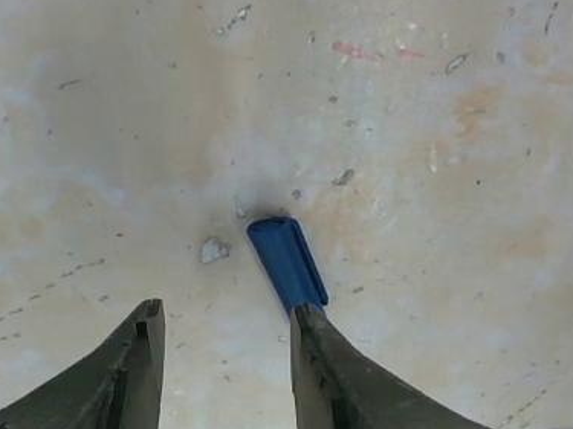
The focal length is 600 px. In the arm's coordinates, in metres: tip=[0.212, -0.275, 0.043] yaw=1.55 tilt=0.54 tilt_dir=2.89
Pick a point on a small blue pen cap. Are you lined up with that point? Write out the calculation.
Small blue pen cap: at (288, 263)
Where the gripper would land: (215, 267)
Error right in the image ≈ 0.020 m
Error up in the image ≈ 0.003 m
Image right, in the arm's axes = (cos(yaw), sin(yaw)) = (cos(1.55), sin(1.55)) = (0.021, 1.000)
Image up, in the arm's axes = (-sin(yaw), cos(yaw)) = (-1.000, 0.021)
Move = error right * image right + error up * image up = 0.020 * (0.021, 1.000) + 0.003 * (-1.000, 0.021) = (-0.003, 0.020) m
New position = tip + move = (0.212, -0.275) + (-0.003, 0.020) = (0.209, -0.255) m
Distance to move = sqrt((-0.003)^2 + 0.020^2) = 0.02022 m
Lined up (within 0.02 m)? 0.02022 >= 0.02, so no
